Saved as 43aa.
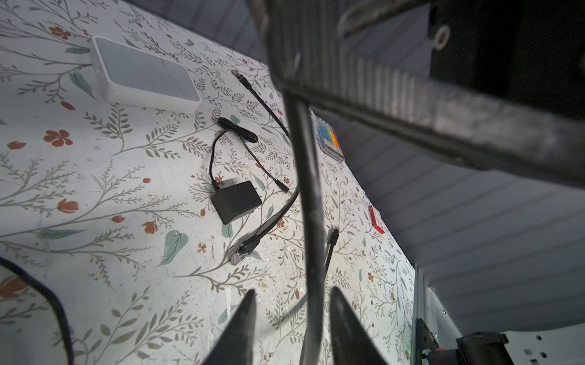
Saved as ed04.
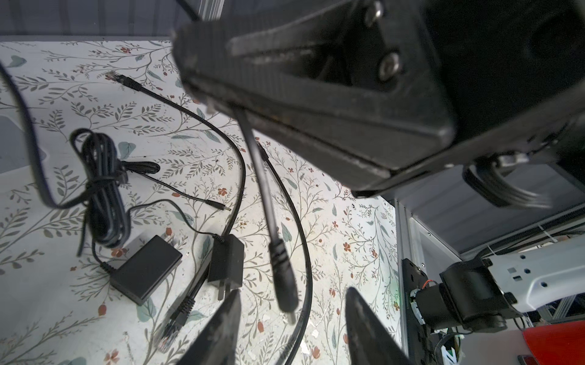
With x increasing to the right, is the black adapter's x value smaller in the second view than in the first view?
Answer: Yes
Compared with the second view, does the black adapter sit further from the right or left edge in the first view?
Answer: Left
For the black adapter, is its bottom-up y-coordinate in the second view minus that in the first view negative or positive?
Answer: Negative
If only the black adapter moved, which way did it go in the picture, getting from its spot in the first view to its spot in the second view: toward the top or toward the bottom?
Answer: Toward the bottom
